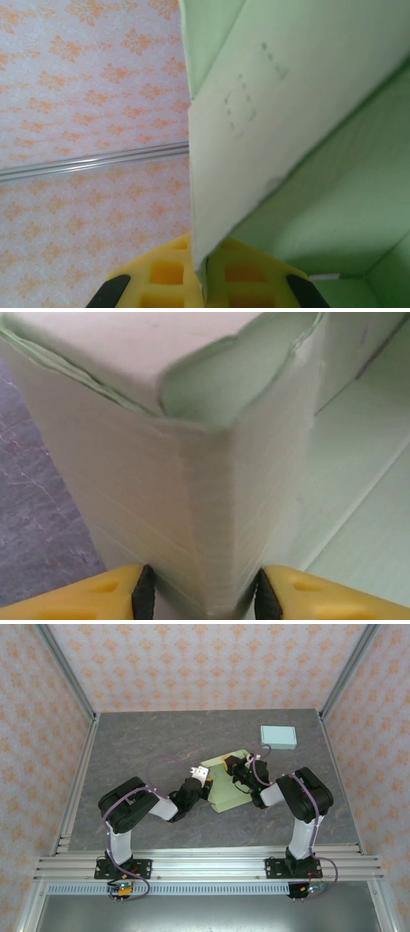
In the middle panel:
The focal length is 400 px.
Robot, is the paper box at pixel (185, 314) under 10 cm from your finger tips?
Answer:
yes
